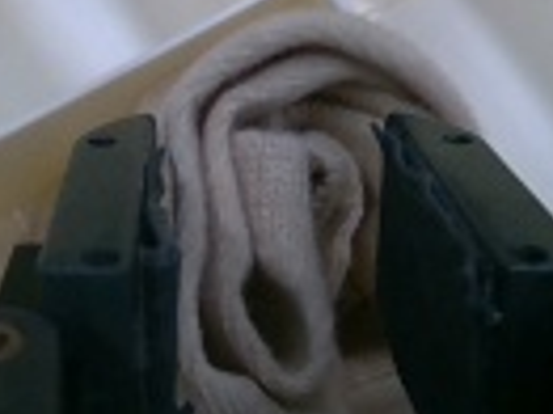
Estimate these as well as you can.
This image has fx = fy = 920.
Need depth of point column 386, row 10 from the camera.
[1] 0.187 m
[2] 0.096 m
1
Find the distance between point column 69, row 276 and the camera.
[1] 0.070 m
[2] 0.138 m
1
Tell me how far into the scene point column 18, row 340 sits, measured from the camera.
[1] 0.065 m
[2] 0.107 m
1
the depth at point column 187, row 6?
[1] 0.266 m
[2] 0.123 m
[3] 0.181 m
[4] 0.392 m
3
